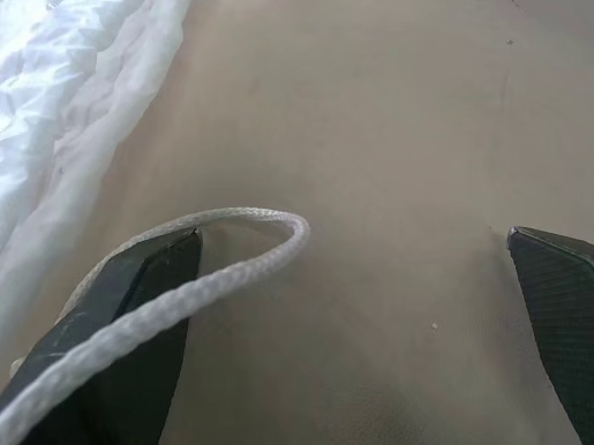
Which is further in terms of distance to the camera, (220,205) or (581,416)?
(220,205)

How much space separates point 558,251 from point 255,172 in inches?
2.85

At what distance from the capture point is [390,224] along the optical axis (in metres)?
0.110

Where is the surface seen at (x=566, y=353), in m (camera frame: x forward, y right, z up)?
(0.076, 0.046, -0.022)

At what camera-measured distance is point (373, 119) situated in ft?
0.421

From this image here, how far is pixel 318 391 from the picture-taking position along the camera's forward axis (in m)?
0.091

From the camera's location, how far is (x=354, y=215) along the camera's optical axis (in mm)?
111

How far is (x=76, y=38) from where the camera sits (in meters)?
0.102

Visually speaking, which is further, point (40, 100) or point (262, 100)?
point (262, 100)

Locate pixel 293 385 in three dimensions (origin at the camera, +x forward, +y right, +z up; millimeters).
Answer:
(91, -1, -32)

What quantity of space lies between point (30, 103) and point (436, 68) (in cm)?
10.9

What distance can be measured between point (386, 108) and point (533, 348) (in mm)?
74

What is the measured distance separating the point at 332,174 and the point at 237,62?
52 mm

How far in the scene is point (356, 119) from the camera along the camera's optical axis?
129 millimetres

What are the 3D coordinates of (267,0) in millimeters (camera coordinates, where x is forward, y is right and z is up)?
(156, -10, 77)

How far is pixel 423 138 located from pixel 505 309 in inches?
1.99

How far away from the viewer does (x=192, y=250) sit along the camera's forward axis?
0.275 feet

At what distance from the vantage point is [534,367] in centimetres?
9.2

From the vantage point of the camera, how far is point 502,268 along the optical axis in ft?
0.339

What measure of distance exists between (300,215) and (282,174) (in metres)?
0.014
